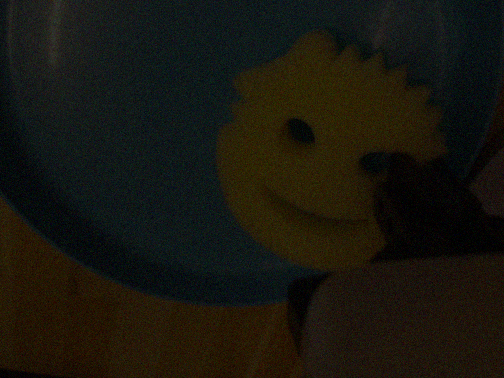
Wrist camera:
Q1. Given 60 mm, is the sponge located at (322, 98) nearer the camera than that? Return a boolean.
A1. false

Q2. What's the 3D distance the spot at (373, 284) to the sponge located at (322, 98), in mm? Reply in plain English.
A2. I get 92 mm.

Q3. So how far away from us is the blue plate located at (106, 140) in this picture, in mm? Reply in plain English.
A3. It's 202 mm away.

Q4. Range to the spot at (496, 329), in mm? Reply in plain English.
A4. About 63 mm from the camera.

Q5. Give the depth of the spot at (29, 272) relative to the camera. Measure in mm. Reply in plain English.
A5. The depth is 248 mm.

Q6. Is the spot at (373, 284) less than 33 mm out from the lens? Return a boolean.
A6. false

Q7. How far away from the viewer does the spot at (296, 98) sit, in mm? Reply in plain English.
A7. It's about 150 mm away.

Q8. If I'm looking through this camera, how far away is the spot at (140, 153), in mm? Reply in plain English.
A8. Somewhere near 205 mm.

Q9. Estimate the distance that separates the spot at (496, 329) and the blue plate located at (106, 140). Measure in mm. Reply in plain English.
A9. 191 mm

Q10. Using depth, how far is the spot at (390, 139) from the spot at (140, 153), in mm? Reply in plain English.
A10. Straight line: 130 mm.

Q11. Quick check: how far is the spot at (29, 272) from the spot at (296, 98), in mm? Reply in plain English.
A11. Estimated: 212 mm.

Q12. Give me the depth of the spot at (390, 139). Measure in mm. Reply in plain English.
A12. Close to 147 mm.

